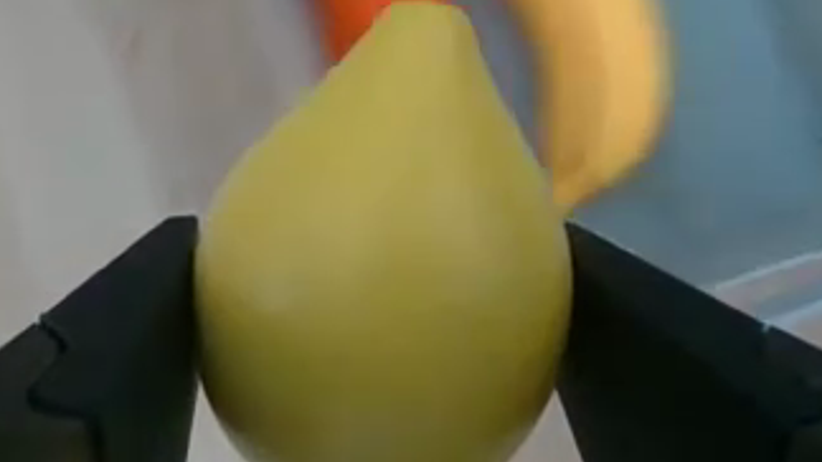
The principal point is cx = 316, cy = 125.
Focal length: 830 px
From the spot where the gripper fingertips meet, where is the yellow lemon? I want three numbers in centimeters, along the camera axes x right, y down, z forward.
(-0.4, -0.4, -3.1)
